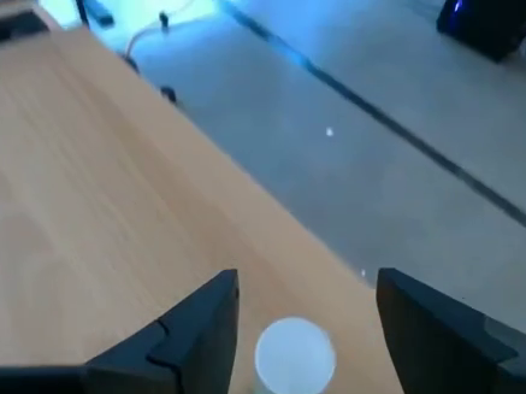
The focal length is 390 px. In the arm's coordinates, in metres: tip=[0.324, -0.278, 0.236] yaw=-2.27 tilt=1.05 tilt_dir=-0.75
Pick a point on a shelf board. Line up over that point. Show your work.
Shelf board: at (65, 181)
Spot straight below the gripper: (301, 327)
Gap right in the image ≈ -0.131 m
Gap up in the image ≈ 0.109 m
Image right, in the arm's axes = (cos(yaw), sin(yaw)) = (cos(-2.27), sin(-2.27)) = (-0.644, -0.765)
Image up, in the arm's axes = (-sin(yaw), cos(yaw)) = (0.765, -0.644)
Move = gap right × image right + gap up × image up = -0.131 × (-0.644, -0.765) + 0.109 × (0.765, -0.644) = (0.168, 0.030) m
Goal = tip + move = (0.324, -0.278) + (0.168, 0.030) = (0.492, -0.248) m
Length of the move = √(0.168² + 0.030²) = 0.171 m
Lined up before the move (within 0.02 m)? 0.171 ≥ 0.02, so no
